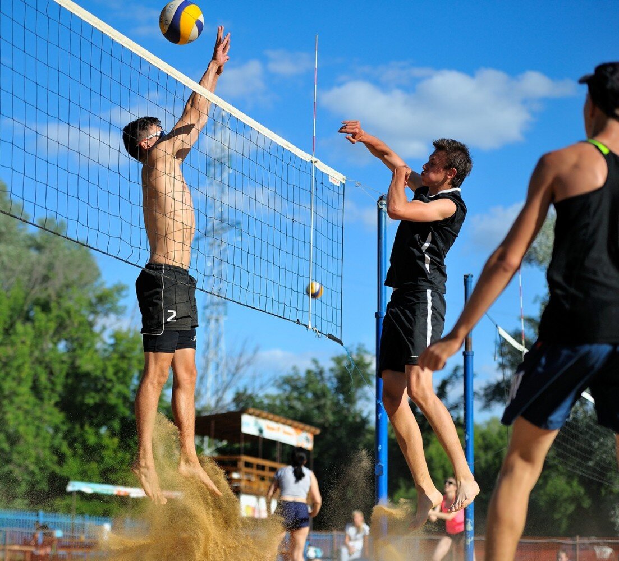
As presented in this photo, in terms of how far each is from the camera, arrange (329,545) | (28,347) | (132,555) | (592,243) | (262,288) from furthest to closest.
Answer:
(28,347) → (329,545) → (262,288) → (132,555) → (592,243)

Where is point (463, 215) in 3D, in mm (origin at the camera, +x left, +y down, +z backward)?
(-1042, -443, -5363)

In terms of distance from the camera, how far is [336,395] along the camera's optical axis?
153 feet

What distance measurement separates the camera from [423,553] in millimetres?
9836

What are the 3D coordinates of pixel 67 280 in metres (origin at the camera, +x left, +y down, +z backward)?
(10.95, -0.01, -35.84)

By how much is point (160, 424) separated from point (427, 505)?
6.78 feet

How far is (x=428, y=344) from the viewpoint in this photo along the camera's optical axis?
516cm

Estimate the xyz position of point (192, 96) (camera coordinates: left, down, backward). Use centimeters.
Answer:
(85, -134, -575)

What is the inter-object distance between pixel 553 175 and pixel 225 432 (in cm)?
2379

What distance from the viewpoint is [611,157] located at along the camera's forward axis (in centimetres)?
295

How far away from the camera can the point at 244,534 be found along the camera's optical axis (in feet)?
17.5

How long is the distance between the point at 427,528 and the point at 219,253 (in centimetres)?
343

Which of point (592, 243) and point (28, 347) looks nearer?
point (592, 243)

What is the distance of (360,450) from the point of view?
8062mm

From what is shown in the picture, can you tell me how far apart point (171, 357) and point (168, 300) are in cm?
38

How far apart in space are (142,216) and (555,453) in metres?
20.3

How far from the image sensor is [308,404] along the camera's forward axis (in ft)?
153

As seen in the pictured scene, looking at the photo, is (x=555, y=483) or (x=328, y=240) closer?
(x=328, y=240)

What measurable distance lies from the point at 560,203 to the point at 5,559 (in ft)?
34.1

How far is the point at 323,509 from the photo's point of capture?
103ft

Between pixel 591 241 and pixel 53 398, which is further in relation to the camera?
pixel 53 398

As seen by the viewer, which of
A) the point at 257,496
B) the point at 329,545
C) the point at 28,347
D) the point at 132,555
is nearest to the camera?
the point at 132,555

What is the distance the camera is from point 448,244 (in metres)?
5.43
